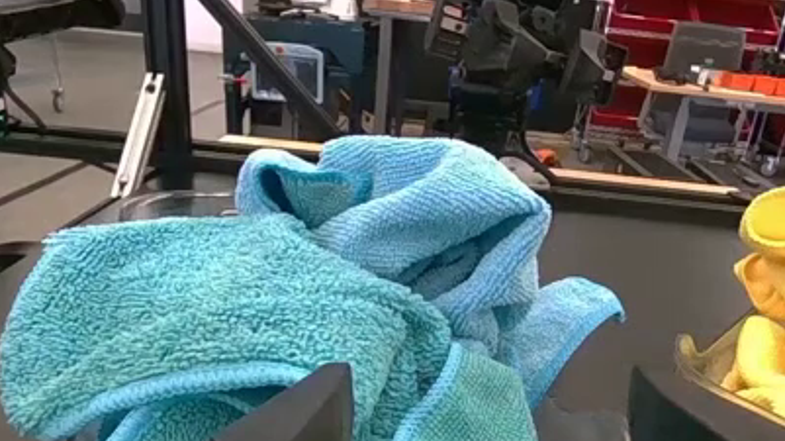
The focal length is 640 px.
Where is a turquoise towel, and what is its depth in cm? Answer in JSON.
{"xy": [414, 204], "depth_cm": 21.9}
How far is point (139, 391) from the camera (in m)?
0.185
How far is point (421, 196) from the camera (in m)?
0.219
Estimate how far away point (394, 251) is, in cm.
22.3
